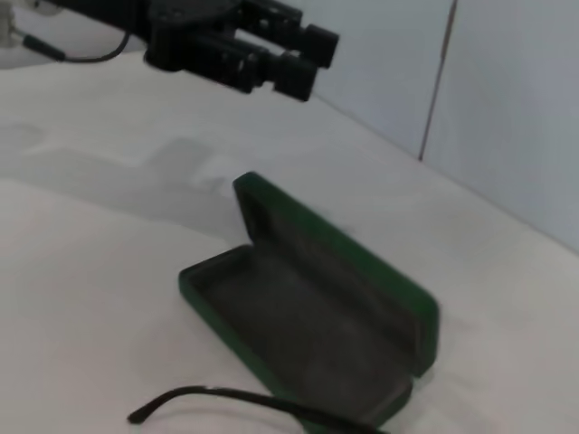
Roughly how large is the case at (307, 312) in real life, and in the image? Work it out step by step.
Physical span ≈ 14.8 cm
Edge pixels: (223, 254), (412, 386)
Span in the image = √((412 − 223)² + (386 − 254)²) = 231 px
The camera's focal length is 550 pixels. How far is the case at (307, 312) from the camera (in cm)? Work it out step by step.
Distance = focal length × physical span ÷ span in the image = 550 × 14.8 ÷ 231 = 35.2 cm
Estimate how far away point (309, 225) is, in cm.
32.5
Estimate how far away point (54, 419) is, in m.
0.277
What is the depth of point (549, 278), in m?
0.405
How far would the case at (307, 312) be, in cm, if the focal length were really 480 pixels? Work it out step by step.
Distance = focal length × physical span ÷ span in the image = 480 × 14.8 ÷ 231 = 30.8 cm
